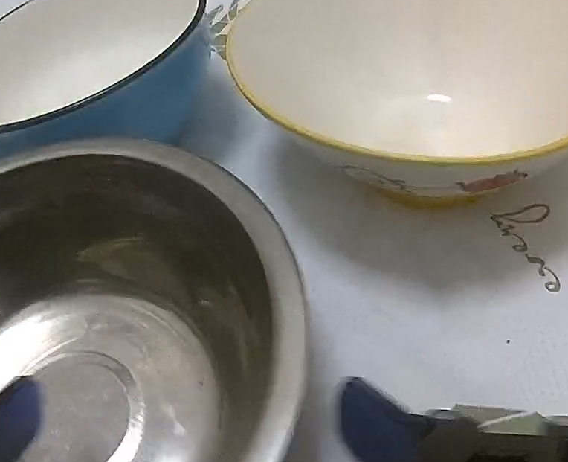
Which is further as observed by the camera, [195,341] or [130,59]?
[130,59]

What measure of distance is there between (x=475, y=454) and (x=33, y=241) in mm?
155

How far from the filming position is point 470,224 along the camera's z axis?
0.686ft

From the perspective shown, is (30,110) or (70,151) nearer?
(70,151)

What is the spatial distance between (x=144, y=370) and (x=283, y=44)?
0.144 metres

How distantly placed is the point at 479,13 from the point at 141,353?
202 mm

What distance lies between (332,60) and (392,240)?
0.287 feet

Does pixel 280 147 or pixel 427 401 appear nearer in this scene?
pixel 427 401

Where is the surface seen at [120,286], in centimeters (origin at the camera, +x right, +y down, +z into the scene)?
(-5.3, 1.8, 17.6)

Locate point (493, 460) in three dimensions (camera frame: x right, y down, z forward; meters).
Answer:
(0.034, 0.035, 0.078)

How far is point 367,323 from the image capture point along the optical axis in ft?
0.614

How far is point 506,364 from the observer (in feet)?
0.555

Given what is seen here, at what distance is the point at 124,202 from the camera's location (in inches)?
6.71

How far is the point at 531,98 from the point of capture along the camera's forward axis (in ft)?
0.703

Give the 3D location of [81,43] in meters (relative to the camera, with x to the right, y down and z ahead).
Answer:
(-0.112, -0.109, 0.290)

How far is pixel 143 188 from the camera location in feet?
0.546

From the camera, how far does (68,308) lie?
0.176 m

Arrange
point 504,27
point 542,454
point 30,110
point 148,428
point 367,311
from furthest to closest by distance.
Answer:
point 30,110 → point 504,27 → point 367,311 → point 148,428 → point 542,454

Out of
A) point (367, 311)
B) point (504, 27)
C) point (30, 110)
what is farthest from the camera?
point (30, 110)

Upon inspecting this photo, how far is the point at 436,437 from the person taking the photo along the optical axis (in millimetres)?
85

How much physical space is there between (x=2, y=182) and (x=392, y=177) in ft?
0.421

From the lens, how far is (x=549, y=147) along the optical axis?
0.148 metres

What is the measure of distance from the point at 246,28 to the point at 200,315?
12.2 cm
